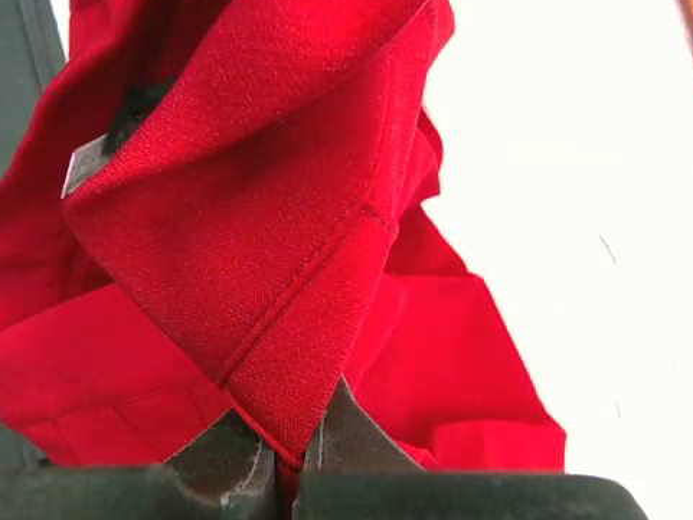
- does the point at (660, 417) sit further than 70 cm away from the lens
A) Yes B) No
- B
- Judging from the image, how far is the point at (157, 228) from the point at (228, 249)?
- 1.3 cm
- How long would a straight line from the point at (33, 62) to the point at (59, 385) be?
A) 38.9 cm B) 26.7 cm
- B
